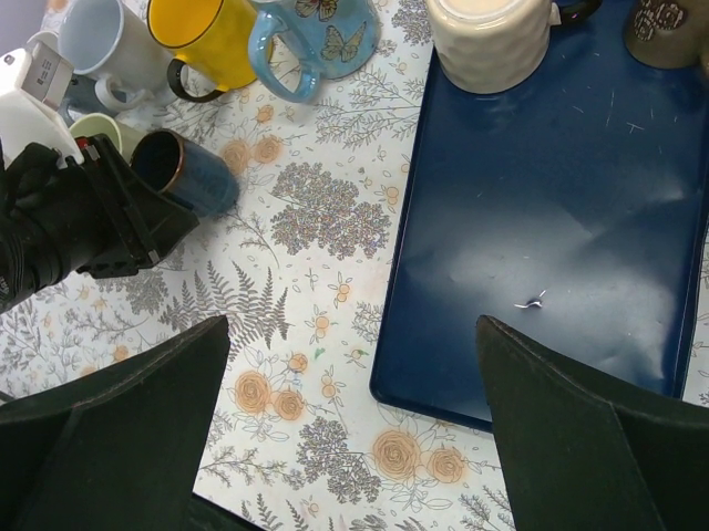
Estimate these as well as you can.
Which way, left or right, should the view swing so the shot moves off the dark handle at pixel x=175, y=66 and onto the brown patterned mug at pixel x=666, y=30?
right
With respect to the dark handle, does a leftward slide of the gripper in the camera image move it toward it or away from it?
toward it
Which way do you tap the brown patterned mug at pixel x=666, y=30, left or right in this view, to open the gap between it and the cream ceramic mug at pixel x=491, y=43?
right
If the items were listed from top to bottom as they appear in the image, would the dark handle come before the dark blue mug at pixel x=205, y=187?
yes
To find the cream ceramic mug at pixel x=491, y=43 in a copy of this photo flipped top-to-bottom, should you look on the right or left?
right
